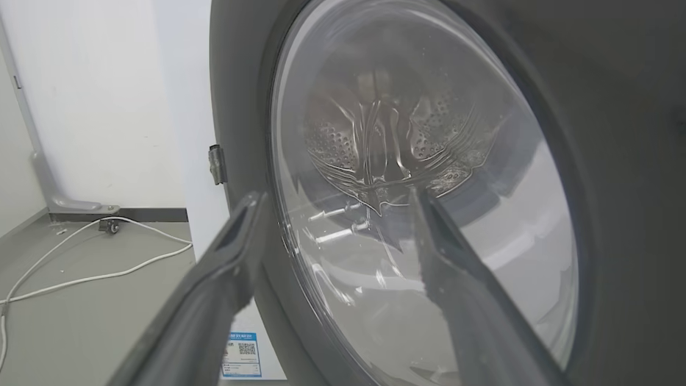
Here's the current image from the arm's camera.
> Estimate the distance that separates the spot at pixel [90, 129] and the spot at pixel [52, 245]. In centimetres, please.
36.7
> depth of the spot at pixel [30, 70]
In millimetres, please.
957
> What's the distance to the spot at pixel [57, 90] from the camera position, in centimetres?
98.4
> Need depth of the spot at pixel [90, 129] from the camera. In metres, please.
1.037
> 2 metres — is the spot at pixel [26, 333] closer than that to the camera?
Yes.
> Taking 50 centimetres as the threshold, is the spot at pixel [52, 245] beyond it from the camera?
Yes.
